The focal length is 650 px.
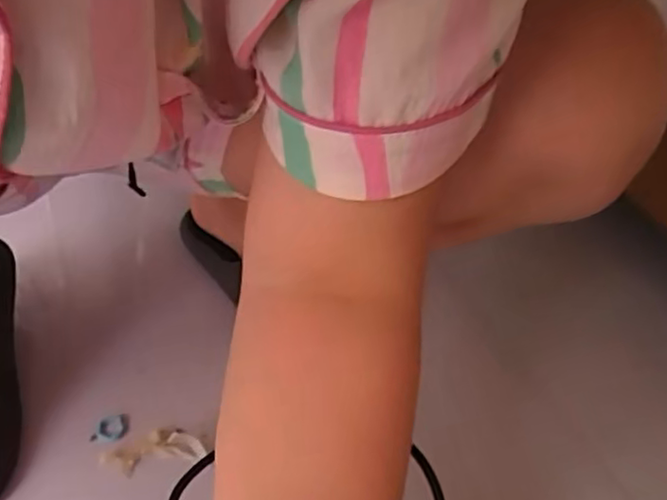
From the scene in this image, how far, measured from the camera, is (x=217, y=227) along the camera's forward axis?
0.670 meters

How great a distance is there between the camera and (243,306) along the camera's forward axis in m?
0.327

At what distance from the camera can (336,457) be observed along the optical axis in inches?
10.61

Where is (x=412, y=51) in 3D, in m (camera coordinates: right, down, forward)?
(0.028, -0.071, 0.232)

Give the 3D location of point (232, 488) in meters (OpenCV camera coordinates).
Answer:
(-0.045, 0.106, 0.285)

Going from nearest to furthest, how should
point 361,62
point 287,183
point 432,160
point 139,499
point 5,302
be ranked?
point 361,62 < point 432,160 < point 287,183 < point 139,499 < point 5,302

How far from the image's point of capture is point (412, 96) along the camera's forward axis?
0.793ft

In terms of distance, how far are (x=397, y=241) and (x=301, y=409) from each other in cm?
8.5

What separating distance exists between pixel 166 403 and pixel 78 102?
418 millimetres

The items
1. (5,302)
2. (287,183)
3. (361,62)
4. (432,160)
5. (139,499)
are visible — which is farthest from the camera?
(5,302)

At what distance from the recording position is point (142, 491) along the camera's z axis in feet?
1.671

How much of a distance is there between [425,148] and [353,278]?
0.212ft

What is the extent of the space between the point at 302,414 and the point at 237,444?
0.037m

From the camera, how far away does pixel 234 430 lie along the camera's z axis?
298 millimetres

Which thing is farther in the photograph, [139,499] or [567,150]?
[139,499]

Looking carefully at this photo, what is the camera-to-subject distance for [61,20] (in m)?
0.182

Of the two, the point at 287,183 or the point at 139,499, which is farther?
the point at 139,499

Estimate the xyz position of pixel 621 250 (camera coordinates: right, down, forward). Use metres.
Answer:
(0.366, 0.001, 0.839)

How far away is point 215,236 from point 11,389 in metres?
0.247

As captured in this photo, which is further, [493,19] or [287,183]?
[287,183]

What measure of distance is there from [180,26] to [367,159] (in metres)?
0.090

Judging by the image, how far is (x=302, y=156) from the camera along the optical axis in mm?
267

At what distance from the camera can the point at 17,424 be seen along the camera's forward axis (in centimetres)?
52.4
